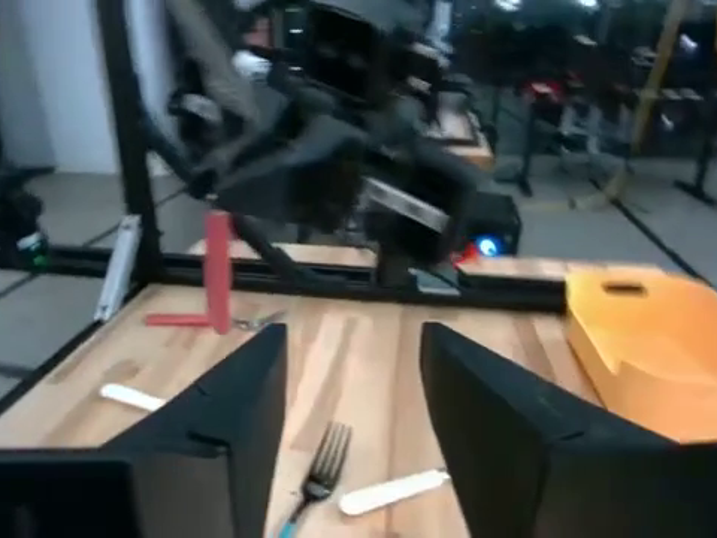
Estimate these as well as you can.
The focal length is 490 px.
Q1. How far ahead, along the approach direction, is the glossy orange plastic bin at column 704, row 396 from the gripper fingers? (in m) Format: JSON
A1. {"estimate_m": 0.236}

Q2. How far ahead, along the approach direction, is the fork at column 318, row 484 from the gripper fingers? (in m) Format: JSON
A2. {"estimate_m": 0.203}

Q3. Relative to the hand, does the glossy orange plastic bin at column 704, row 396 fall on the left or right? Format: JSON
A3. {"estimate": "right"}

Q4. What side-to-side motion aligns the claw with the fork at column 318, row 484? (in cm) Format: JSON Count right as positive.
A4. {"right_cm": -1.1}

